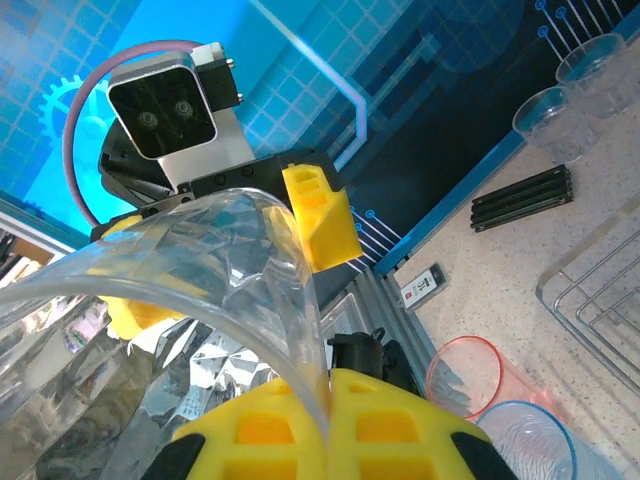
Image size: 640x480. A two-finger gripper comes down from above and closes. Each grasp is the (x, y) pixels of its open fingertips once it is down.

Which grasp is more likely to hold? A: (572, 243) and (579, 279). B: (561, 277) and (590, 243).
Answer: A

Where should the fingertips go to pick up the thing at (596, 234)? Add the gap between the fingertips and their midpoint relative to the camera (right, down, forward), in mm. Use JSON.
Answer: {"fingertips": [[539, 274], [580, 275]], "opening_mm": 51, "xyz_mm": [303, 39, 496]}

